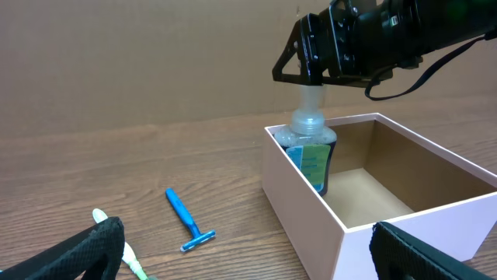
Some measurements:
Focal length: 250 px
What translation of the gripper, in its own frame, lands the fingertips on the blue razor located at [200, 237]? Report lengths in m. Measured from the fingertips in the end effector's frame, the blue razor located at [200, 237] lies 0.057 m to the left, 0.159 m down and 0.144 m forward.
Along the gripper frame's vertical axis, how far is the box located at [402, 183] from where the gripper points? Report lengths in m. The gripper's vertical error to the box located at [402, 183], expressed in its own frame, is 0.142 m down.
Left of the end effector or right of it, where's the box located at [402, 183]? Right, no doubt.
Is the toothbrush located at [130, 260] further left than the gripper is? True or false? true
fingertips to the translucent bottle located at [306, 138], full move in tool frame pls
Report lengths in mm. Go 70 mm to the right, 62 mm down and 209 mm forward.
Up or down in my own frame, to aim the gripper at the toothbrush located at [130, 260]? To aim directly at the toothbrush located at [130, 260], the end effector must shift, in its own frame, down.
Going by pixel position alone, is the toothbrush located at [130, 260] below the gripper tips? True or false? True.
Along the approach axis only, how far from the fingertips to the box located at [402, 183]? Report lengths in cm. 22.8 cm or so.
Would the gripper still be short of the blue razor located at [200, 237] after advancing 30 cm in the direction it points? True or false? false
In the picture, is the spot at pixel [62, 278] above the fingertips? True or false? False.
